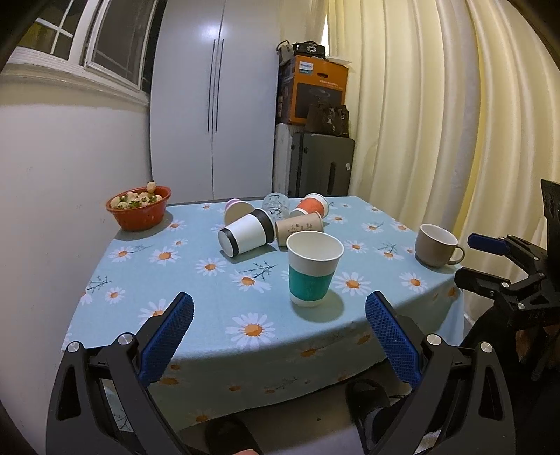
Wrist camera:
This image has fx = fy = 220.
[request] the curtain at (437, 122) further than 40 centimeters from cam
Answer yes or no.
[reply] Yes
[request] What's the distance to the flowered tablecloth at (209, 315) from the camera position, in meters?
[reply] 0.268 meters
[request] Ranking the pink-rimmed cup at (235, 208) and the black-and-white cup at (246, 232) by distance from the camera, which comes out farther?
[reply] The pink-rimmed cup
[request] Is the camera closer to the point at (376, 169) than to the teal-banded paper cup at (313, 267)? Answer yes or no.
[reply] No
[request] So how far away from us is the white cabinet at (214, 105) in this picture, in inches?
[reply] 54.3 inches
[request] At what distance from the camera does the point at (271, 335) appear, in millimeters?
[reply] 249 millimeters
